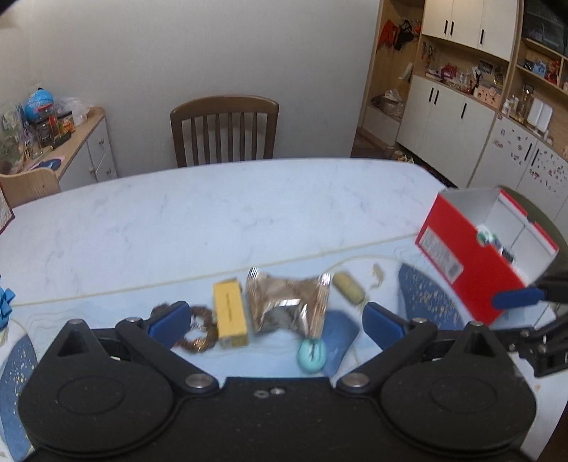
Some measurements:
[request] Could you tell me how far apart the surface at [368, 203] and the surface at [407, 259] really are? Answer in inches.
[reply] They're about 6.0 in apart.
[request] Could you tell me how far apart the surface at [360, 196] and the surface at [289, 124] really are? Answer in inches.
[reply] They're about 34.4 in apart.
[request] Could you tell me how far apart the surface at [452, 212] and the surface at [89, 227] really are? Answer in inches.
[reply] They're about 24.1 in apart.
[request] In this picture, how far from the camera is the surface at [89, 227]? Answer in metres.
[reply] 0.389 m from the camera.
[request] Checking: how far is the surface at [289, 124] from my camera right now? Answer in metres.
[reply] 1.241 m, roughly.
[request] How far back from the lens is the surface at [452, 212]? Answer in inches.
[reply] The camera is 13.5 in from the surface at [452, 212].
